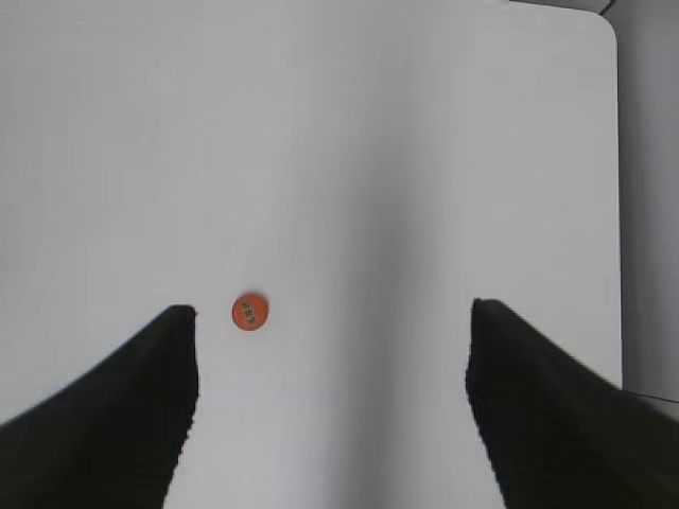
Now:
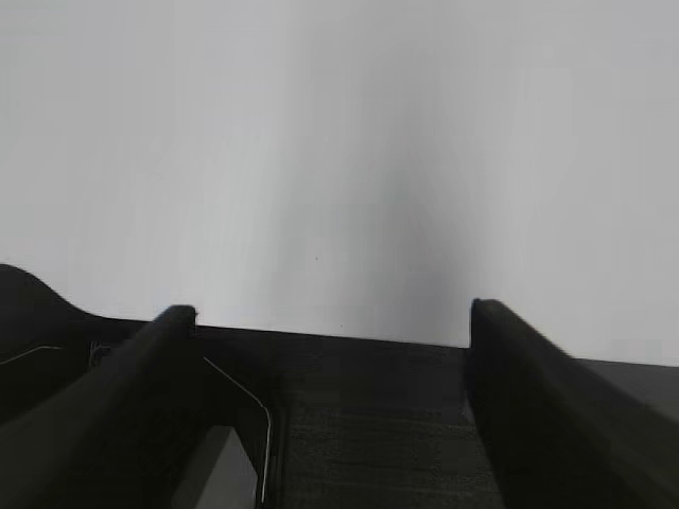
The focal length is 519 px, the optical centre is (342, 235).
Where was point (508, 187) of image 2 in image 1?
out of view
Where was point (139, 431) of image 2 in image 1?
on the gripper
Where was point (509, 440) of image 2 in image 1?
on the gripper
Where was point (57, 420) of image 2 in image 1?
on the gripper
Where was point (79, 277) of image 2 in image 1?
out of view
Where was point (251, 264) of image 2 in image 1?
out of view
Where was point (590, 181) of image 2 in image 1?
out of view
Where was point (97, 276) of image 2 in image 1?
out of view
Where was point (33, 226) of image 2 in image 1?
out of view
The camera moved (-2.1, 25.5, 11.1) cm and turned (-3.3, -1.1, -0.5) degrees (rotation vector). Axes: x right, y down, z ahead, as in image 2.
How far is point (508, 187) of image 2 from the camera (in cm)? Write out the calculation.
Same point in image 1: out of view, so can't triangulate
Depth ≈ 31.1 cm
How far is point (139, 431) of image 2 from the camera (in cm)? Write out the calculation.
Same point in image 1: it moves with the camera, so can't triangulate
Depth ≈ 8.7 cm
